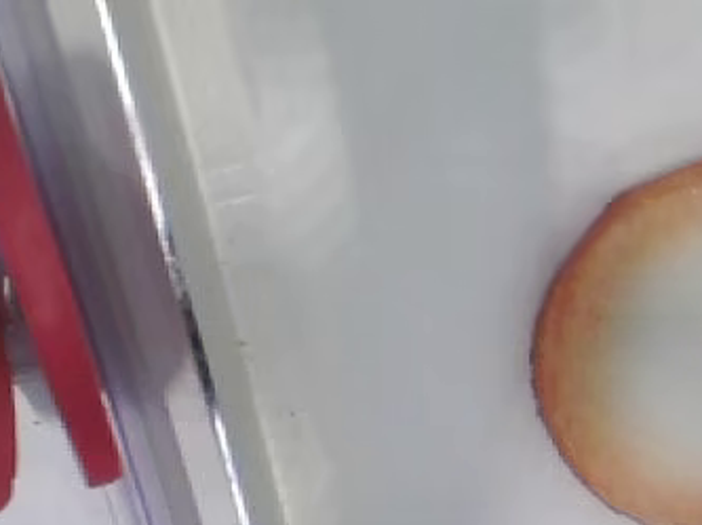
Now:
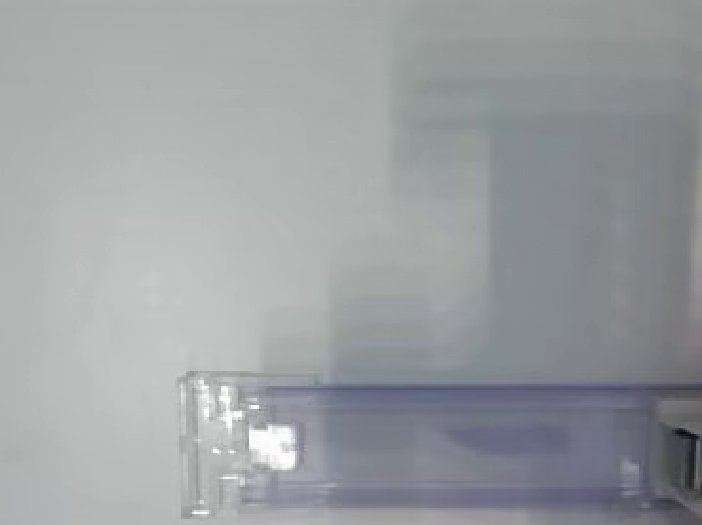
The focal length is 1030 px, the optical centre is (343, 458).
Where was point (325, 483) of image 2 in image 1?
out of view
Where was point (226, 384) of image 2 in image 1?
out of view
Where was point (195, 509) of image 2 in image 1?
out of view
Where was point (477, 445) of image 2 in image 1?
out of view
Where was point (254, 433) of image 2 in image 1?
out of view
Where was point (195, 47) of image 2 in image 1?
out of view
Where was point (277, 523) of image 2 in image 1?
out of view
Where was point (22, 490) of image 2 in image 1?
out of view
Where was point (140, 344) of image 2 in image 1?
out of view
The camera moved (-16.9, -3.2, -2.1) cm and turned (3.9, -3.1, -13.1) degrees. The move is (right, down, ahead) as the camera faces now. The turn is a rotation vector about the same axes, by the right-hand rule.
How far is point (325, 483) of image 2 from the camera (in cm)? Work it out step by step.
Match in image 1: out of view, so can't triangulate
Depth ≈ 28.5 cm
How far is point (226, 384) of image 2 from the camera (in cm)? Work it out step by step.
Match in image 1: out of view, so can't triangulate
Depth ≈ 27.9 cm
